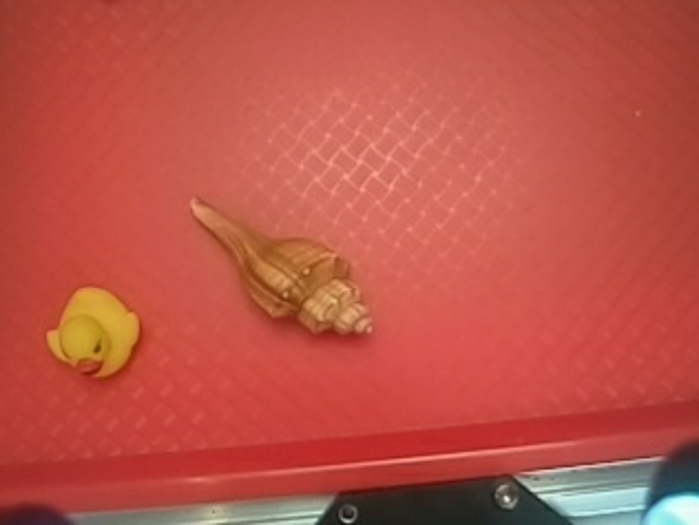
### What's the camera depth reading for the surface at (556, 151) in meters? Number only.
0.289

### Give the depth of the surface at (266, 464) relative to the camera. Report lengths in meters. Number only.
0.271

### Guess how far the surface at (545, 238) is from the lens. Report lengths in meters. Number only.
0.286

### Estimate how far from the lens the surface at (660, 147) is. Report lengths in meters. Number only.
0.289

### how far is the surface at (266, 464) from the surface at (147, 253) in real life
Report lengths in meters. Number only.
0.094

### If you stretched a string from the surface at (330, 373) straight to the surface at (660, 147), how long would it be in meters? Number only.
0.160

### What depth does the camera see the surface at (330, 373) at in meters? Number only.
0.282

